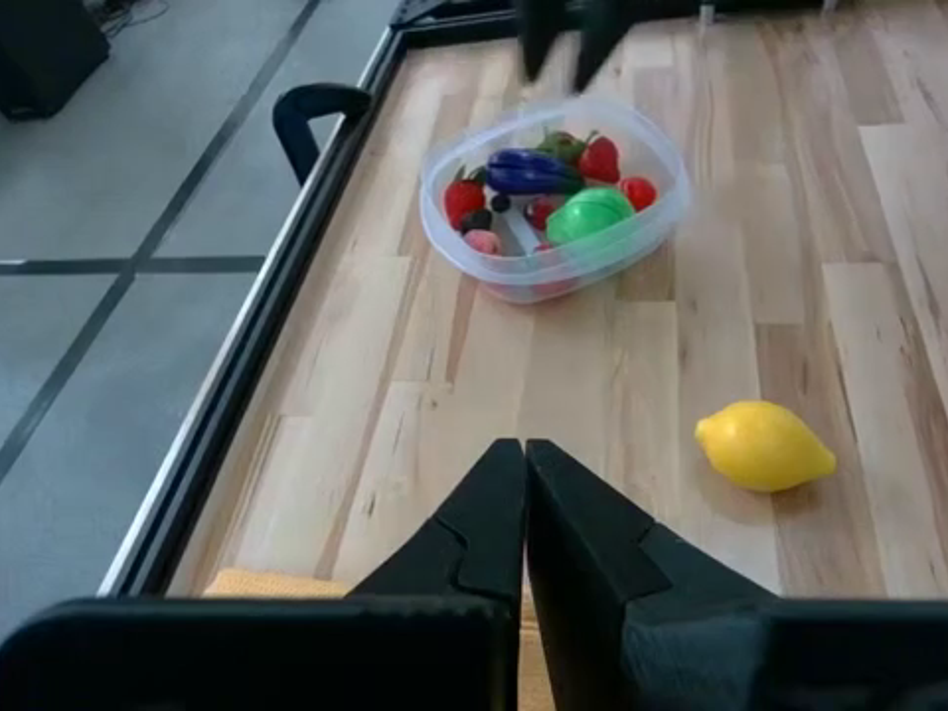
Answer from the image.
<question>Using the camera's axis convention (x forward, y left, z up), give the vector in cm that goes from the gripper's fingertips to the purple eggplant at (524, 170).</question>
<answer>(35.4, -2.6, 15.8)</answer>
<question>Please provide the camera-relative position of the green ball as an (x, y, z) triple in cm, using the convention x forward, y left, z up.</question>
<answer>(41.0, -8.0, 10.0)</answer>
